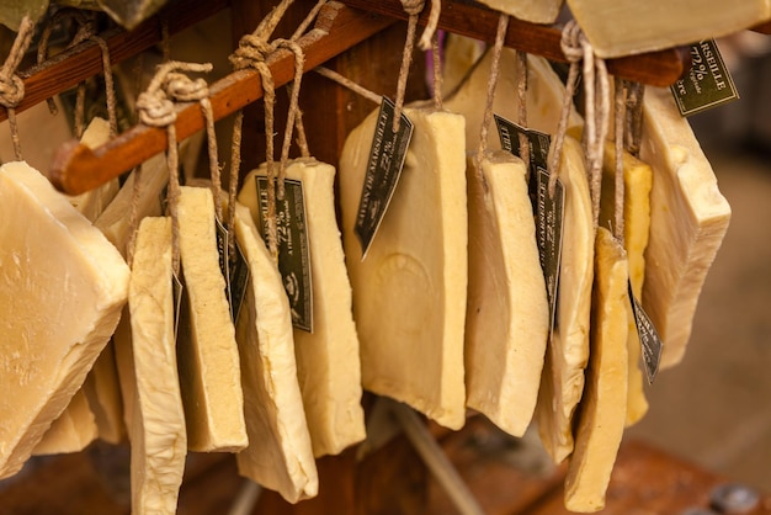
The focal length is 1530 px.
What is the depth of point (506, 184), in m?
0.598
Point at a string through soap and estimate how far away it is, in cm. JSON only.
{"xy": [618, 158], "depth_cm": 58.9}
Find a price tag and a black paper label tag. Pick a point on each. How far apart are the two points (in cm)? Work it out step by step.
Price tag: pixel (382, 173), depth ≈ 62.8 cm
Black paper label tag: pixel (549, 235), depth ≈ 60.3 cm
Difference across the image ≈ 7.1 cm
Depth difference = 62.8 − 60.3 = 2.5 cm
Distance = √(difference across the image² + depth difference²) = √(7.1² + 2.5²) = 7.5 cm
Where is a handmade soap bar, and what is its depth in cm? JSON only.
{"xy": [411, 269], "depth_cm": 64.9}
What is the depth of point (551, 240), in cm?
60.3
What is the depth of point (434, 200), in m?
0.615
